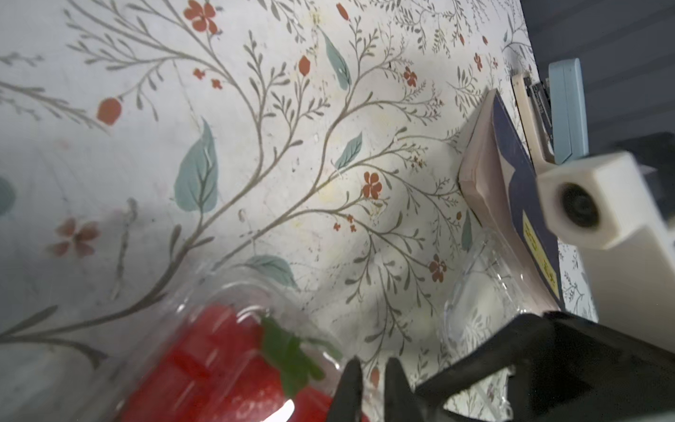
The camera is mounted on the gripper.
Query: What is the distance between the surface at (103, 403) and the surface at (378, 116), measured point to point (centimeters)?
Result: Approximately 16.5 centimeters
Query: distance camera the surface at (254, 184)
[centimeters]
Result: Approximately 13.5 centimeters
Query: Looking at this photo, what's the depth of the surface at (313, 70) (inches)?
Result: Approximately 6.4 inches
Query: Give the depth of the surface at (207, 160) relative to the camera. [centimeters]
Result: Approximately 12.5 centimeters
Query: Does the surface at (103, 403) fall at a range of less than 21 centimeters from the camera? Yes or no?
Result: Yes
